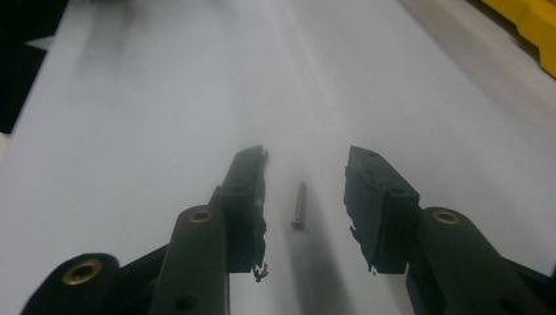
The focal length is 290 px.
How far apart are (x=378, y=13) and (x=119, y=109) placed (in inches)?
8.29

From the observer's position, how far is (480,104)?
0.164m

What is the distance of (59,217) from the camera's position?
0.154m

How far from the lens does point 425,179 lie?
0.463ft

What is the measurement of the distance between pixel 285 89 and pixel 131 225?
12.1cm

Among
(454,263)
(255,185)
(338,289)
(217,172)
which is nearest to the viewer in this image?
(454,263)

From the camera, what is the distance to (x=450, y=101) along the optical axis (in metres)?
0.168

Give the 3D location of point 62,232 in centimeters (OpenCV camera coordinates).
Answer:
(-11.3, 4.0, 14.8)

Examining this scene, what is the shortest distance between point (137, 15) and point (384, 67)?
0.770 feet

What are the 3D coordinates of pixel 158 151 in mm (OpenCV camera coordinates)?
(-72, -3, 172)

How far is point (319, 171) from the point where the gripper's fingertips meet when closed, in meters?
0.041

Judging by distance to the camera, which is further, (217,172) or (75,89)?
(75,89)

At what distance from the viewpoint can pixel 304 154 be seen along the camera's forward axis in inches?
6.24

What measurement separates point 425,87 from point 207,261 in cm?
17.2

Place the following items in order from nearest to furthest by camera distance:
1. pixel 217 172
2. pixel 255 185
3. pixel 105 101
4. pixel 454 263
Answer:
pixel 454 263 < pixel 255 185 < pixel 217 172 < pixel 105 101

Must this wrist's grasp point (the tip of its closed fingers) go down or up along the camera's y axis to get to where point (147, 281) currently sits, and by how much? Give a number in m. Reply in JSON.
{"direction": "down", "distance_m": 0.022}

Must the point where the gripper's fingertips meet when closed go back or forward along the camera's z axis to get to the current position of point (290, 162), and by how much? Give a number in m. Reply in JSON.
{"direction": "forward", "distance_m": 0.045}

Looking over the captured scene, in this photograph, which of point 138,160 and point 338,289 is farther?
point 138,160

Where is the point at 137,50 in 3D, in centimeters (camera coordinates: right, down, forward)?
(-11.7, -8.9, 23.7)

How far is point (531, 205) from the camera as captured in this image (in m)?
0.128

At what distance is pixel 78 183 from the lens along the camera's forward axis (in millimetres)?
165

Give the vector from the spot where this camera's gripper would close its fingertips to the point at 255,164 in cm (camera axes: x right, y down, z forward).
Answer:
(-1.6, -0.4, -1.8)

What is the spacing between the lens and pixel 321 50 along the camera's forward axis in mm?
210

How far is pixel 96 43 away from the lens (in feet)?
0.823

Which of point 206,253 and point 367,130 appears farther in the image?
point 367,130

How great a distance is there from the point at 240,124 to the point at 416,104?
10.7cm

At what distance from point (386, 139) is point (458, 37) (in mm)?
111
